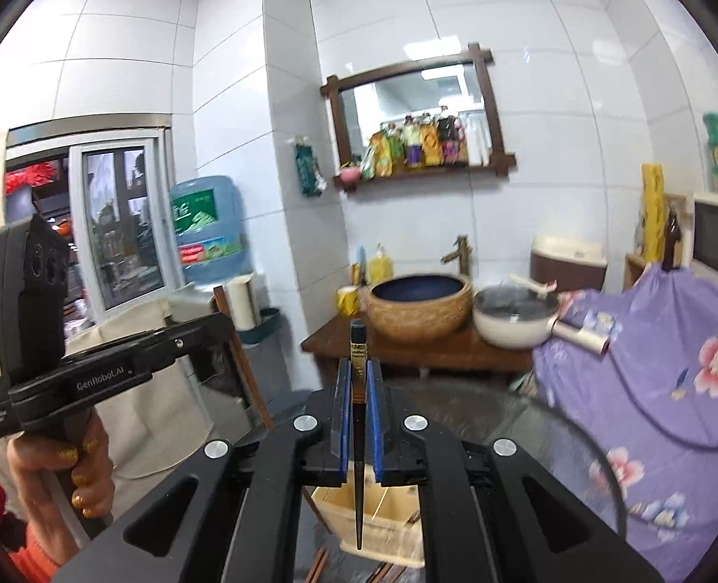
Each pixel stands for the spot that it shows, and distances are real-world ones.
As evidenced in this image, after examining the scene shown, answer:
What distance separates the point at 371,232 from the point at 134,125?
1189mm

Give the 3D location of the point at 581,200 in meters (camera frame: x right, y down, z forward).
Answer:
(0.881, -0.358, 0.855)

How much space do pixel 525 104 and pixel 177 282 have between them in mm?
1639

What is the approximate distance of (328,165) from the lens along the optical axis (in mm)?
1219

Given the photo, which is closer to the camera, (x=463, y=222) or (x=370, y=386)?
(x=370, y=386)

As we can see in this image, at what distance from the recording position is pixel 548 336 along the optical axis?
698mm

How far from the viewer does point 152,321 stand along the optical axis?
959 millimetres

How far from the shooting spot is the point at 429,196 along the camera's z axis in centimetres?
113.7

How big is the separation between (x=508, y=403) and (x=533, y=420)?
0.084m

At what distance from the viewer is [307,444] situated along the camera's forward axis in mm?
72

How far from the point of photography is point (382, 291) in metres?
1.119

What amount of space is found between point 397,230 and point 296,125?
626 millimetres

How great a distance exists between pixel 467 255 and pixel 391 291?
0.334 meters

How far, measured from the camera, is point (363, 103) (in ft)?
3.640

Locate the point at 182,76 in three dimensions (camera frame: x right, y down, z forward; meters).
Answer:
(-0.859, -1.055, 0.918)

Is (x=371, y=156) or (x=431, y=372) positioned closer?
(x=431, y=372)

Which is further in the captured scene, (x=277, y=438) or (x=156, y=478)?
(x=156, y=478)

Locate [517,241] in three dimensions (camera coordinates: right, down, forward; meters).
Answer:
(0.639, -0.202, 1.034)

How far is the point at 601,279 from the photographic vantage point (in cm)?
72.9

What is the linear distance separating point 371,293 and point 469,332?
37.8cm

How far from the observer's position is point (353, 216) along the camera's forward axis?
131.3cm

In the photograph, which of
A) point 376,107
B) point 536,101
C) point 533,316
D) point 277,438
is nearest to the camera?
point 277,438

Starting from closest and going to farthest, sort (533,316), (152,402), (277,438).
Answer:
(277,438)
(533,316)
(152,402)
